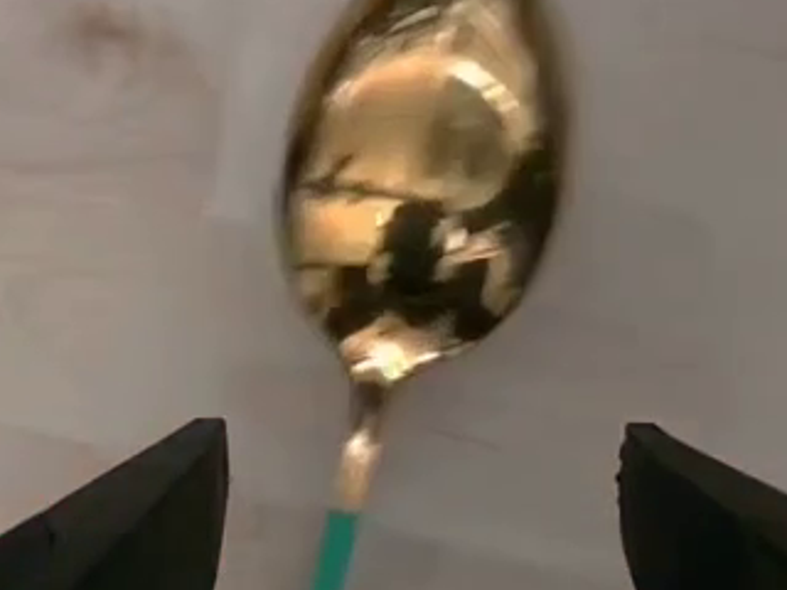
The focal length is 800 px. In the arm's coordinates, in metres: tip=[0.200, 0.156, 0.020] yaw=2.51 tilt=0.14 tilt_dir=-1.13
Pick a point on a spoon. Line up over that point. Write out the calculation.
Spoon: at (424, 163)
Spot straight below the gripper: (433, 371)
Offset right in the image ≈ -0.002 m
Offset up in the image ≈ 0.037 m
Image right, in the arm's axes = (cos(yaw), sin(yaw)) = (cos(2.51), sin(2.51)) = (-0.807, 0.590)
Image up, in the arm's axes = (-sin(yaw), cos(yaw)) = (-0.590, -0.807)
Move = offset right × image right + offset up × image up = -0.002 × (-0.807, 0.590) + 0.037 × (-0.590, -0.807) = (-0.020, -0.031) m
New position = tip + move = (0.200, 0.156) + (-0.020, -0.031) = (0.180, 0.125) m
Length of the move = √((-0.020)² + (-0.031)²) = 0.037 m
Lined up already (within 0.02 m)? 0.037 ≥ 0.02, so no
